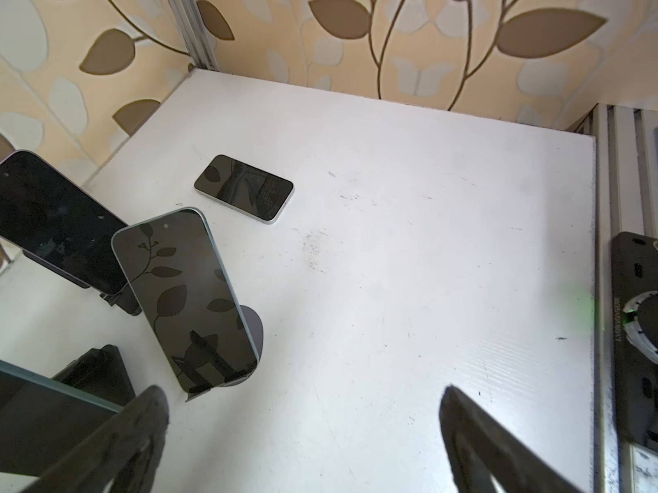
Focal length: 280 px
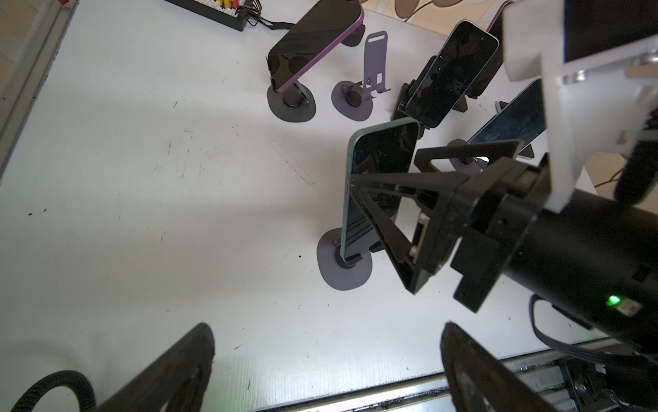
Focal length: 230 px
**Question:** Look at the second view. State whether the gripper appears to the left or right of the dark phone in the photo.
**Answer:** left

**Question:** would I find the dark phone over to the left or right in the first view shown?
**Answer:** left

